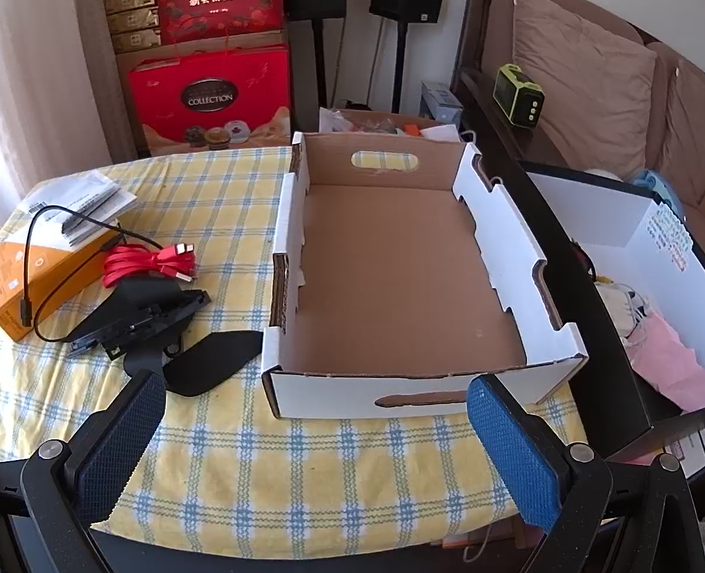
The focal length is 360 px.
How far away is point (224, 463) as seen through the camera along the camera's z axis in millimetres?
183

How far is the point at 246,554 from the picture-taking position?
0.159 m

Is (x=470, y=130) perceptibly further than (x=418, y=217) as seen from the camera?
Yes

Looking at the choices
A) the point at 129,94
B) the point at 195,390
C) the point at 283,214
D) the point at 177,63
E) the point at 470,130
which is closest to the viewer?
the point at 195,390

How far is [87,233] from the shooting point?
24.0 centimetres

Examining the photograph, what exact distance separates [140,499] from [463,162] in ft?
1.287

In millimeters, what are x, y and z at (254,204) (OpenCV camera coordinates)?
(-97, -81, 345)

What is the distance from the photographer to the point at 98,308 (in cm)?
23.2

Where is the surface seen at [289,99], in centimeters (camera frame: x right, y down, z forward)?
(-12.1, -37.8, 66.1)

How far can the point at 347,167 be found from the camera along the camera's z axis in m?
0.354

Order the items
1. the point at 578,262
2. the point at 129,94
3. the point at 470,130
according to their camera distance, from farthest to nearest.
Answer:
the point at 470,130
the point at 129,94
the point at 578,262

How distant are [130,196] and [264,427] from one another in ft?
0.750

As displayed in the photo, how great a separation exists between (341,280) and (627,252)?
19.72 inches

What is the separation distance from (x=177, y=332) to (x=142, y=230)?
0.145 m

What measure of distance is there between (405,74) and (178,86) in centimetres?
73.7

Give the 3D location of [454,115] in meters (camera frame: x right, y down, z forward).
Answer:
(0.282, -0.453, 0.875)

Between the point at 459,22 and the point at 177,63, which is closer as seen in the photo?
the point at 177,63

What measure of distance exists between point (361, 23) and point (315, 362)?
1019 mm

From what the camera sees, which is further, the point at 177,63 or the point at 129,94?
the point at 129,94

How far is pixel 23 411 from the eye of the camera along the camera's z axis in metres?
0.172

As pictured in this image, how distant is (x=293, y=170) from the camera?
28.7cm

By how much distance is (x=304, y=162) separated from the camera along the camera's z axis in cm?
31.6

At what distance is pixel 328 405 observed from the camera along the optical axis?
191 millimetres
